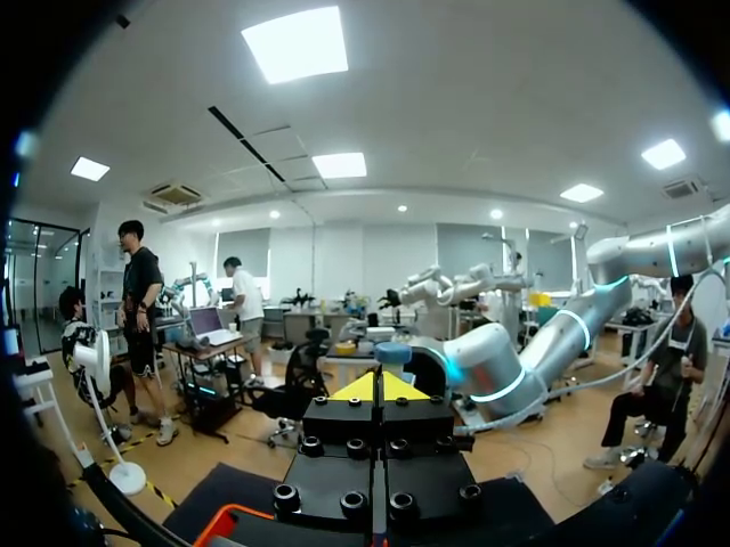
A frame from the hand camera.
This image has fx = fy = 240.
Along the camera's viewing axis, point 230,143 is 184 cm out.
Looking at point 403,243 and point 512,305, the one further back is point 403,243.
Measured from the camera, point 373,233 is 493 cm away.
